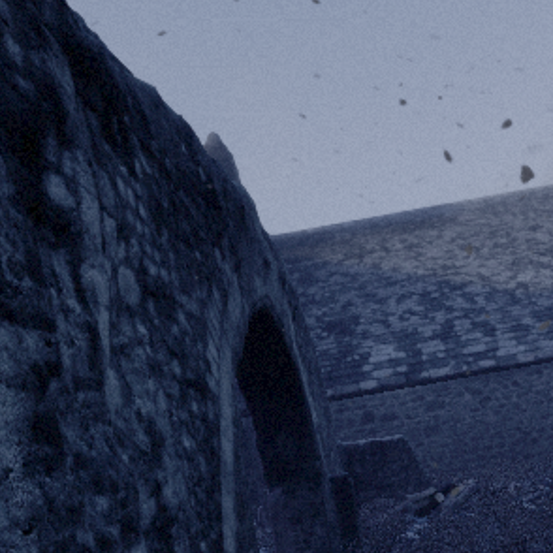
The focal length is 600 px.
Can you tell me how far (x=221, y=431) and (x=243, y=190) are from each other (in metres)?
3.25

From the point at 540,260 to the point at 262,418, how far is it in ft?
44.3

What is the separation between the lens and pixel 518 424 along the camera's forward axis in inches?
575

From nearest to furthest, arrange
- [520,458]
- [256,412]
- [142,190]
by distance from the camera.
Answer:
1. [142,190]
2. [256,412]
3. [520,458]

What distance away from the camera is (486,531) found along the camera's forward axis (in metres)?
8.62

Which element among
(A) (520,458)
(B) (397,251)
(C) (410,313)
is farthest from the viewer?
(B) (397,251)

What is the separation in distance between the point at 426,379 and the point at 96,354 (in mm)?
13721

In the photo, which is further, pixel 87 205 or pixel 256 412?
pixel 256 412

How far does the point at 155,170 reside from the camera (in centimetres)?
341

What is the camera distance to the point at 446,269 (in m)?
18.9

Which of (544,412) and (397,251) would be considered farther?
(397,251)

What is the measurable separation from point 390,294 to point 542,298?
4328 mm

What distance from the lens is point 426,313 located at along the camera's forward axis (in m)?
17.2

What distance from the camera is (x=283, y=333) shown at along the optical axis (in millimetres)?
7083

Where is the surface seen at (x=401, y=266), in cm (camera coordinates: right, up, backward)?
(404, 23, -1957)

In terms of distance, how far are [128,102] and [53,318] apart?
5.45 ft

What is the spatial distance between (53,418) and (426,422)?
14.2 meters

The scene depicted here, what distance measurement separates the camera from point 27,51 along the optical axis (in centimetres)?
213

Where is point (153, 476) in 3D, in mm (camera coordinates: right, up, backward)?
(-492, -800, -2321)

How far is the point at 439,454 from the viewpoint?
1460 cm

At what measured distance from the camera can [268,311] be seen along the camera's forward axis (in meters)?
6.49

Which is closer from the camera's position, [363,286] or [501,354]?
[501,354]

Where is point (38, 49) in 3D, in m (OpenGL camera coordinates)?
(-0.77, 0.70, -2.21)
